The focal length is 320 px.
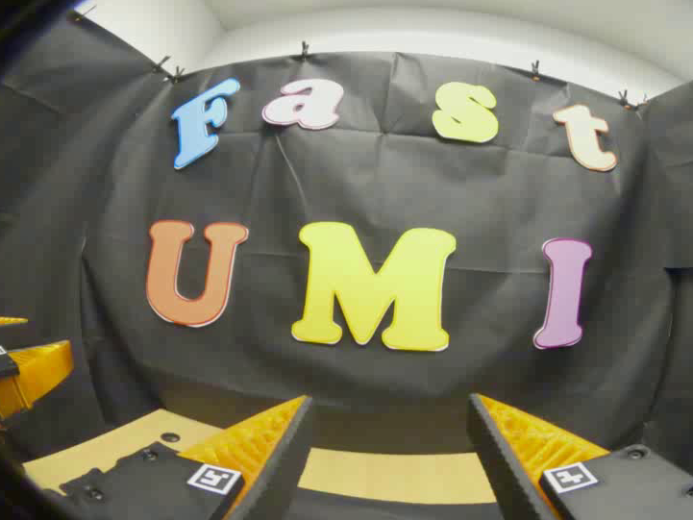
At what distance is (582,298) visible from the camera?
2.150 ft

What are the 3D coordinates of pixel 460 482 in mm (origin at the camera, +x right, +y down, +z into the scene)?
(246, 593, 512)

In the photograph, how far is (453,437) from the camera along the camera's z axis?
0.606 m

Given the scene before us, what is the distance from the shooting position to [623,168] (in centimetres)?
72.1

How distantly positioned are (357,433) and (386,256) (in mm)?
498

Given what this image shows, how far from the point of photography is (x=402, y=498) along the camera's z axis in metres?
0.469

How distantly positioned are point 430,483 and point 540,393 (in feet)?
1.253

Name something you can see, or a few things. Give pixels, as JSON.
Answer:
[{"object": "jeans", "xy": [389, 517]}]

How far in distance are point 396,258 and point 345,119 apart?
52.0cm

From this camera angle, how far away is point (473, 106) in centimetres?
84.0

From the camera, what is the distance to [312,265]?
72.6cm

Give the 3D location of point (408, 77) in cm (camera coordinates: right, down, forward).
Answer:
(18.0, -70.7, 86.7)

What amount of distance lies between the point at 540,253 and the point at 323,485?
0.835 m

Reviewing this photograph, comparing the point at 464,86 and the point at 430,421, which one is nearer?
the point at 430,421

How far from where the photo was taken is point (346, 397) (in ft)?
2.110

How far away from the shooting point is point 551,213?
2.312 ft
